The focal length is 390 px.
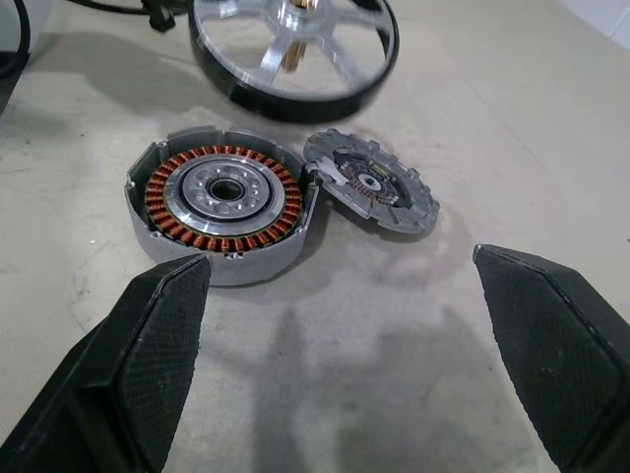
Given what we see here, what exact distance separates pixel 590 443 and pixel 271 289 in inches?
6.18

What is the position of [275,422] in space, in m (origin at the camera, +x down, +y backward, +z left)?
(0.079, -0.164, 0.014)

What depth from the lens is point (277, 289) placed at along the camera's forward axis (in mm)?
205

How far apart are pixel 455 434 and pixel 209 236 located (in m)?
0.143

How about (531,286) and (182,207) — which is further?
(182,207)

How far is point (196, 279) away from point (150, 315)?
2.5 cm

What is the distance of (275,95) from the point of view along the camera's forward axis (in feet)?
0.513

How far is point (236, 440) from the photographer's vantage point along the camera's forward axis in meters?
0.157

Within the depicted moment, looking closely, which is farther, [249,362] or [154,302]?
[249,362]

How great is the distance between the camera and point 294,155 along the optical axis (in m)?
0.223

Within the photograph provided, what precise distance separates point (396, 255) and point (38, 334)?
0.188 metres

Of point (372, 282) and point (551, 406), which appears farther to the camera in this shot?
point (372, 282)

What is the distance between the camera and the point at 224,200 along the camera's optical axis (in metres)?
0.191

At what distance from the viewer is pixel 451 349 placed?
20.3 cm

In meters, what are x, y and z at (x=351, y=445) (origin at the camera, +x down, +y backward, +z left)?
(0.089, -0.163, -0.018)

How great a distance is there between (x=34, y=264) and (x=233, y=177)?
10.7 cm

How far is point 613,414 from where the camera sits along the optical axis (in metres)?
0.060

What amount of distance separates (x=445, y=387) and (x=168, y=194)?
0.163m

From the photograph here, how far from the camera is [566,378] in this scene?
0.219 feet

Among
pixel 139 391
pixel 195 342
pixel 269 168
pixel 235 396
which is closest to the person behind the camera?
pixel 139 391

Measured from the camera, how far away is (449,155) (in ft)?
1.057

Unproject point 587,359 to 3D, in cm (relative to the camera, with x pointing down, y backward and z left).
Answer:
(2.0, -6.2, -4.5)

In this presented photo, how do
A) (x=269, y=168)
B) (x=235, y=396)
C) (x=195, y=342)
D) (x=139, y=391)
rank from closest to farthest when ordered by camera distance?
(x=139, y=391) → (x=195, y=342) → (x=235, y=396) → (x=269, y=168)
